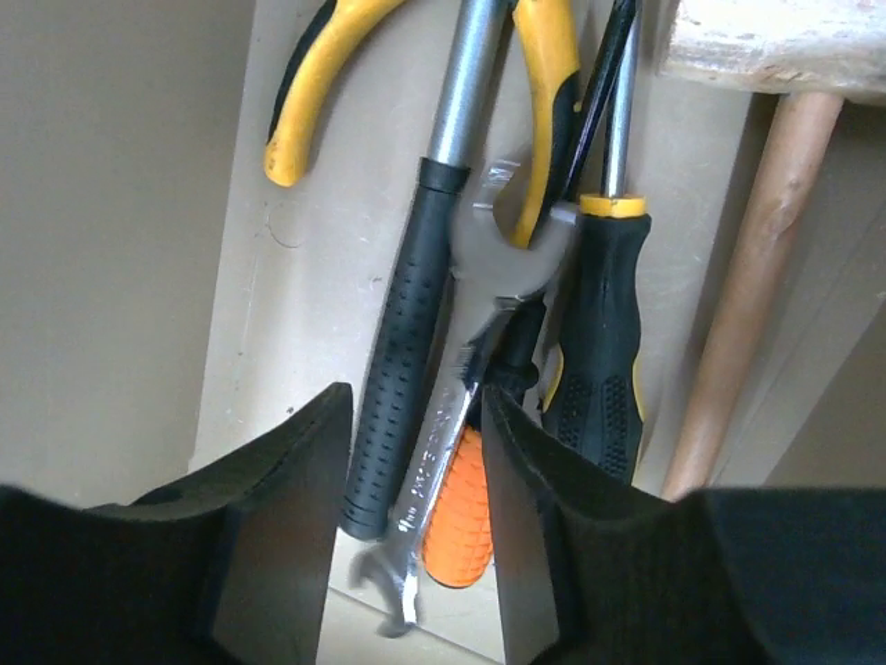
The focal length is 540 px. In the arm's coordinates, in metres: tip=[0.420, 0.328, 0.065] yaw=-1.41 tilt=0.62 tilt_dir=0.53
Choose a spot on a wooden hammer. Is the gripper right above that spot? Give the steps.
Wooden hammer: at (810, 49)
Spot straight below the gripper: (432, 376)
Error right in the picture ≈ 0.085 m
Error up in the picture ≈ 0.086 m
Picture right, in the arm's axes = (cos(yaw), sin(yaw)) = (cos(-1.41), sin(-1.41)) = (0.160, -0.987)
Picture up, in the arm's axes = (-sin(yaw), cos(yaw)) = (0.987, 0.160)
Move = error right × picture right + error up × picture up = 0.085 × (0.160, -0.987) + 0.086 × (0.987, 0.160) = (0.098, -0.070) m
Goal = tip + move = (0.420, 0.328) + (0.098, -0.070) = (0.518, 0.258) m
Distance to move = √(0.098² + (-0.070)²) = 0.120 m
Lined up (within 0.02 m)? 0.120 ≥ 0.02, so no
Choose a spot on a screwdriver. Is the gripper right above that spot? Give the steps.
Screwdriver: at (591, 409)
Spot straight below the gripper: (432, 376)
Error right in the picture ≈ 0.047 m
Error up in the picture ≈ -0.002 m
Picture right, in the arm's axes = (cos(yaw), sin(yaw)) = (cos(-1.41), sin(-1.41)) = (0.160, -0.987)
Picture up, in the arm's axes = (-sin(yaw), cos(yaw)) = (0.987, 0.160)
Move = error right × picture right + error up × picture up = 0.047 × (0.160, -0.987) + (-0.002) × (0.987, 0.160) = (0.006, -0.047) m
Goal = tip + move = (0.420, 0.328) + (0.006, -0.047) = (0.426, 0.281) m
Distance to move = √(0.006² + (-0.047)²) = 0.047 m
Lined up (within 0.02 m)? 0.047 ≥ 0.02, so no
